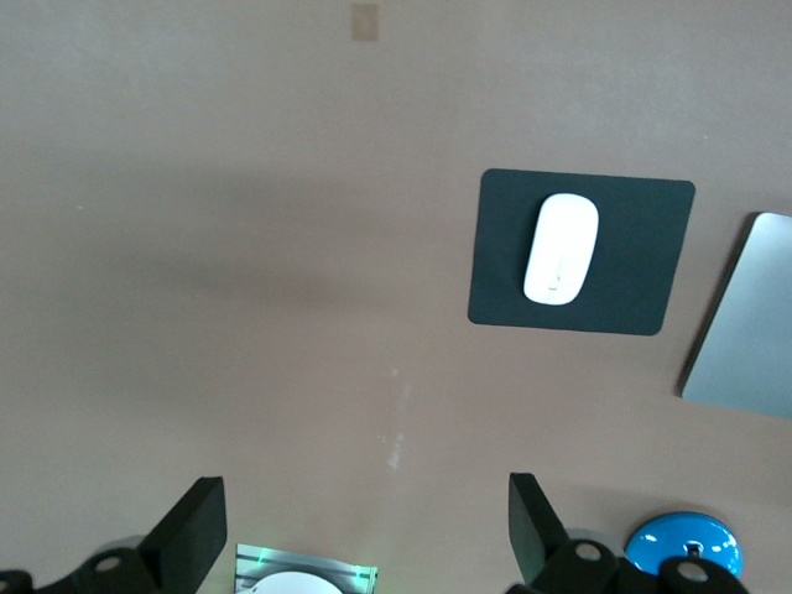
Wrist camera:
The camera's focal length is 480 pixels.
- longest side of the mouse located at (561, 249): 0.11 m
- estimated width of the mouse located at (561, 249): 0.06 m
